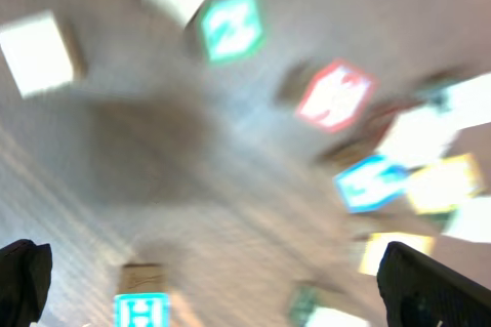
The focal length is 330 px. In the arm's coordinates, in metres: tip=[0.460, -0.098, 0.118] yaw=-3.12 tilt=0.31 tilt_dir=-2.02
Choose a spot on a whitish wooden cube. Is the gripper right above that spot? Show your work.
Whitish wooden cube: pixel (38, 51)
Spot straight below the gripper: (173, 158)
Error right in the picture ≈ -0.071 m
Error up in the picture ≈ 0.065 m
Picture right, in the arm's axes = (cos(yaw), sin(yaw)) = (cos(-3.12), sin(-3.12)) = (-1.000, -0.022)
Picture up, in the arm's axes = (-sin(yaw), cos(yaw)) = (0.022, -1.000)
Move = error right * picture right + error up * picture up = -0.071 * (-1.000, -0.022) + 0.065 * (0.022, -1.000) = (0.072, -0.063) m
Goal = tip + move = (0.460, -0.098) + (0.072, -0.063) = (0.532, -0.161) m
Distance to move = sqrt(0.072^2 + (-0.063)^2) = 0.096 m
Lined up (within 0.02 m)? 0.096 >= 0.02, so no
